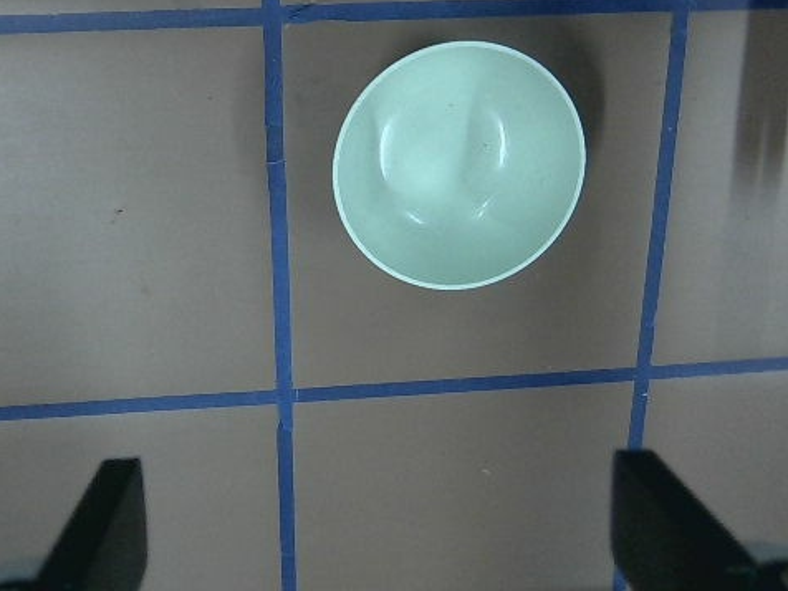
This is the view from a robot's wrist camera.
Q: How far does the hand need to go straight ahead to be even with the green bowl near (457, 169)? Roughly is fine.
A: 30 cm
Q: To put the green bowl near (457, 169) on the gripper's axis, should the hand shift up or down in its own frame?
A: up
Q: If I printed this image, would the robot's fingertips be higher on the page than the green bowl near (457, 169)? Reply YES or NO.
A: NO
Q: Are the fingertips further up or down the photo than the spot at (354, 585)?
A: up
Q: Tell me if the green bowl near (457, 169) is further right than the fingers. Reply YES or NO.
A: YES
